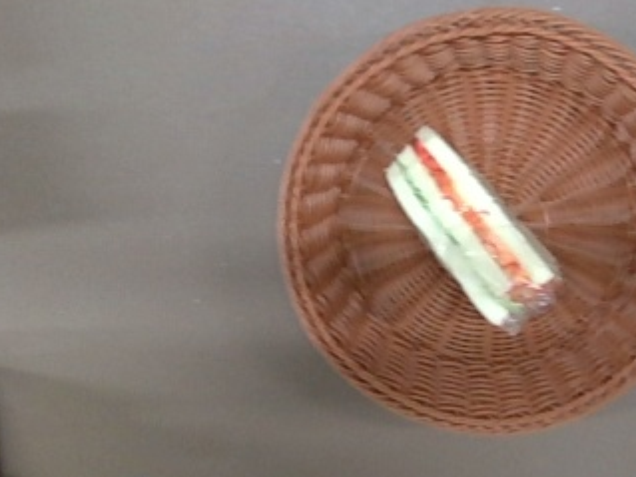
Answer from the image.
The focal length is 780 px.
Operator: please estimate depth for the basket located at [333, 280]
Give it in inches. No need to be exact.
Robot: 22 inches
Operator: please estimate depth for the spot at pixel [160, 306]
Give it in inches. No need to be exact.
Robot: 24 inches
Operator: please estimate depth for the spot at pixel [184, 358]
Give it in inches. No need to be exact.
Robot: 25 inches
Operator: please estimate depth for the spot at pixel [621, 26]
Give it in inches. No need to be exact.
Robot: 21 inches
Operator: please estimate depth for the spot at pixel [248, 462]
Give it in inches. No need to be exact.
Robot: 25 inches
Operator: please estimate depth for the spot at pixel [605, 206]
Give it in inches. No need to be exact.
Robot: 21 inches
